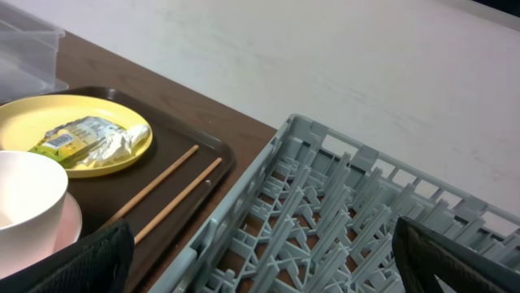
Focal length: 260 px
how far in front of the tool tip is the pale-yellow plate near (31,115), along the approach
~269 mm.

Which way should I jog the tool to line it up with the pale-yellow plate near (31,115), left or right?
Left.

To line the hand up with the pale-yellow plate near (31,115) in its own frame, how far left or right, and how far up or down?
313 mm to the left, then 40 mm down.

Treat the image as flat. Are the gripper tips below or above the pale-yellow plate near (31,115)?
Below.

